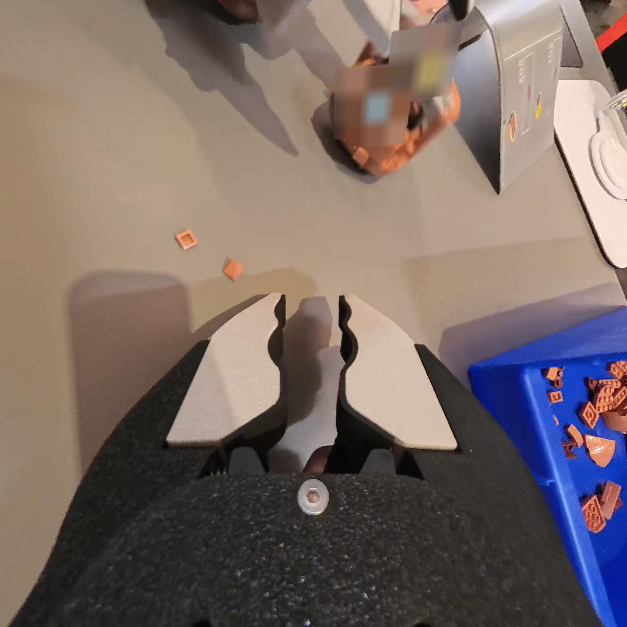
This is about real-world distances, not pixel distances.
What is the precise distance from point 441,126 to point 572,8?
46.5 cm

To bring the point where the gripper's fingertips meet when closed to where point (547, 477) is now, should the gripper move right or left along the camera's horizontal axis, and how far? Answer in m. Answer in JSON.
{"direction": "right", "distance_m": 0.127}

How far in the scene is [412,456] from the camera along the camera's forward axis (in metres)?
0.062

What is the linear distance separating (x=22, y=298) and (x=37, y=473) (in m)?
0.073

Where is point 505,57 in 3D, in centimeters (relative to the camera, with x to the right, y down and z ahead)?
(14.1, -18.8, 19.3)

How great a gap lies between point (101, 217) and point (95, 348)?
0.064 metres

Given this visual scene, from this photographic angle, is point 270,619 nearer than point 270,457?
Yes

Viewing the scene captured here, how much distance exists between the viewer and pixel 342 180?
0.599 ft

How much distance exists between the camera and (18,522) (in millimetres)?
103

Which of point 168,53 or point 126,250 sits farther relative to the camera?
point 168,53

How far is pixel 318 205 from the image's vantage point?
0.567 feet

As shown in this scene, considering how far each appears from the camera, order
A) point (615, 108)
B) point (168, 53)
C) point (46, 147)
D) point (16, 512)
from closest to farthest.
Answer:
point (16, 512), point (46, 147), point (168, 53), point (615, 108)

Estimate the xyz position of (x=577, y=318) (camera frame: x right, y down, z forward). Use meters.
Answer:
(0.257, 0.005, 0.256)

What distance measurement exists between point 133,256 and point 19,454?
9.3cm

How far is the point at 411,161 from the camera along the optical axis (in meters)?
0.209

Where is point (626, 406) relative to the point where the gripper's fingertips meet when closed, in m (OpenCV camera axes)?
(0.291, 0.095, 0.100)

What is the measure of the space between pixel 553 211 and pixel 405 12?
9.04 inches

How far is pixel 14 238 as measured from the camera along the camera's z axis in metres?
0.115

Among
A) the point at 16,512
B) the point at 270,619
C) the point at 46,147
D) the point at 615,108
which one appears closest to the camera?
the point at 270,619

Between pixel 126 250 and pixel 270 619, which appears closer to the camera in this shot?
pixel 270 619

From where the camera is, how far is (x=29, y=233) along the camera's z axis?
11.7 cm

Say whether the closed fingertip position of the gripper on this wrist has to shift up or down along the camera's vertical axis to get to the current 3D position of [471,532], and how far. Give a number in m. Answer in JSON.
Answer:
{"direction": "down", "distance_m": 0.047}

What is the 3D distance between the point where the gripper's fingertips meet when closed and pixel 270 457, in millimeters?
88

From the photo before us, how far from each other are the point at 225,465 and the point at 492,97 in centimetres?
37.8

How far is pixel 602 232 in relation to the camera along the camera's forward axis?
11.44 inches

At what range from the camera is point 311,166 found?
6.90 inches

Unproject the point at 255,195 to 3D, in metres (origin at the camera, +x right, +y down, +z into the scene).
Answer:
(-0.035, -0.071, 0.159)
